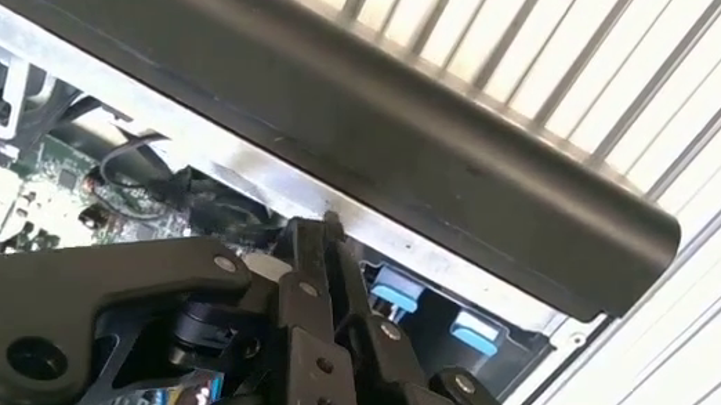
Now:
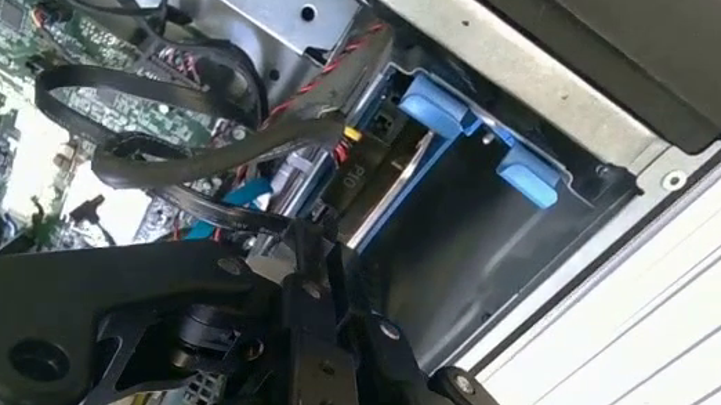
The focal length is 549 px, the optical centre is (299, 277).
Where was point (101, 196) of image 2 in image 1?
hidden
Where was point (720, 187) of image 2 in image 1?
[678, 279]
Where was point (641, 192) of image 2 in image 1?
[555, 348]
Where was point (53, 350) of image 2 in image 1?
on the gripper
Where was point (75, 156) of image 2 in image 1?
hidden
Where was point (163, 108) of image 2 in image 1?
hidden
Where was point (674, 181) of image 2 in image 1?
[577, 341]
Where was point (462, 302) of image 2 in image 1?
out of view
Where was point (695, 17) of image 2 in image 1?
[566, 238]
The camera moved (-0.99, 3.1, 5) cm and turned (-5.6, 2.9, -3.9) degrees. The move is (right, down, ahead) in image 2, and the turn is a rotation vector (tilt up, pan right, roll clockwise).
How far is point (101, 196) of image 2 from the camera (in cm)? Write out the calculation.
Same point in image 1: hidden, so can't triangulate
Depth by eye: about 32.3 cm
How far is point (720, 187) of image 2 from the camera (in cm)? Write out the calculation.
Same point in image 1: (678, 279)
Lens distortion: small
With the camera's turn undone = (678, 279) rotated by (5.6, -2.9, 3.9) degrees = (640, 250)
Parallax in x = 640 - 720 = -80 px
Pixels from centre = 640 - 299 = 341 px
Depth = (focal length * move right - pixels from centre * move ahead) / parallax = (549 * (-0.99) - 341 * 5) / (-80) = (-543.51 - 1705) / (-80) = -2248.51 / (-80) = 28.1 cm
